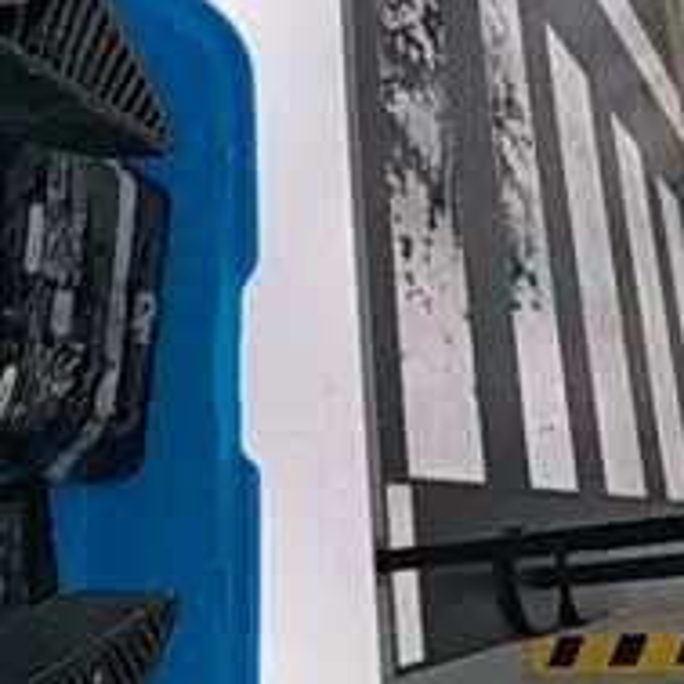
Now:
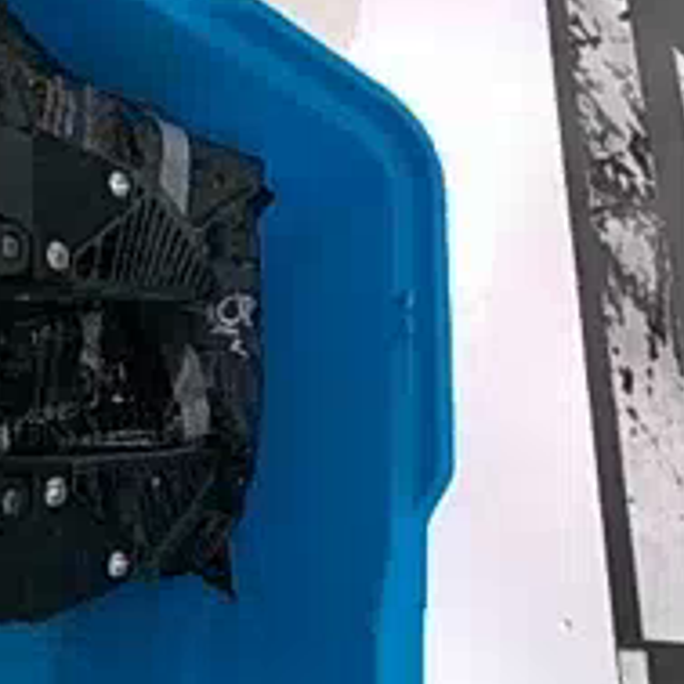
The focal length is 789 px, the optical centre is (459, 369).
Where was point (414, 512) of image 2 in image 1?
[234, 281]
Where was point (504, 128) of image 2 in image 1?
[295, 22]
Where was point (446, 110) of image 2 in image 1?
[250, 5]
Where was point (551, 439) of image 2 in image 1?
[321, 261]
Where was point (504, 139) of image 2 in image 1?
[295, 31]
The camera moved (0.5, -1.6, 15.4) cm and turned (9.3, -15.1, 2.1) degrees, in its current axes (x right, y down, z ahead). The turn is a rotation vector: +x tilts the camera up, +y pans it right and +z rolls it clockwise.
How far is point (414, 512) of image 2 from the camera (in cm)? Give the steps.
In image 1: (234, 281)
Lens distortion: small
With the camera's turn undone = (234, 281) rotated by (-9.3, 15.1, -2.1) degrees = (448, 415)
Disparity in y = 415 − 512 = -97 px
Pixels from centre = 415 − 369 = 46 px
Depth = (focal length × move down − pixels from centre × move ahead) / disparity = (789 × (-1.6) − 46 × 15.4) / (-97) = (-1262.4 − 708.4) / (-97) = -1970.8 / (-97) = 20.3 cm
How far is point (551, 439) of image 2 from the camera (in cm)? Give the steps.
In image 1: (321, 261)
Lens distortion: small
With the camera's turn undone = (321, 261) rotated by (-9.3, 15.1, -2.1) degrees = (530, 392)
Disparity in y = 392 − 439 = -47 px
Pixels from centre = 392 − 369 = 23 px
Depth = (focal length × move down − pixels from centre × move ahead) / disparity = (789 × (-1.6) − 23 × 15.4) / (-47) = (-1262.4 − 354.2) / (-47) = -1616.6 / (-47) = 34.4 cm
